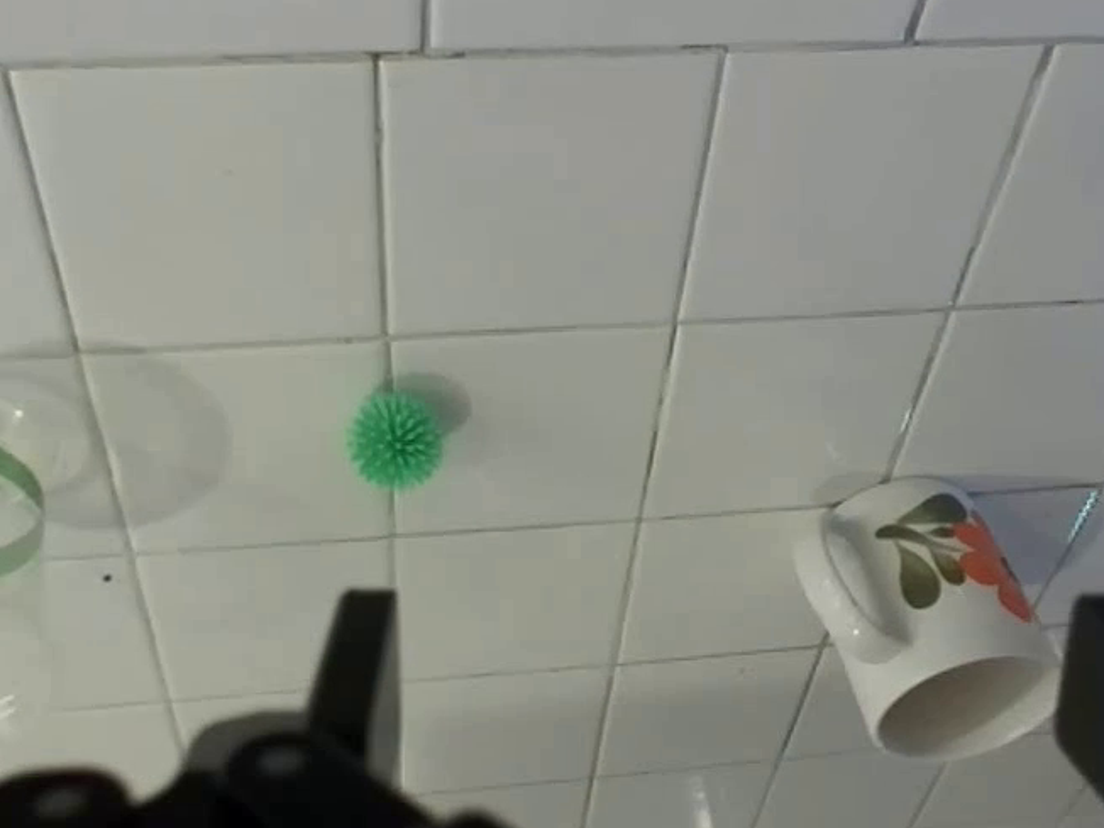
What's the biggest dimension of the mug at (910, 581)?
=> roughly 131 millimeters
I need the width of the mug at (910, 581).
=> roughly 80 millimeters
Tell me how wide the spiky green ball at (398, 425) is.
=> roughly 36 millimeters
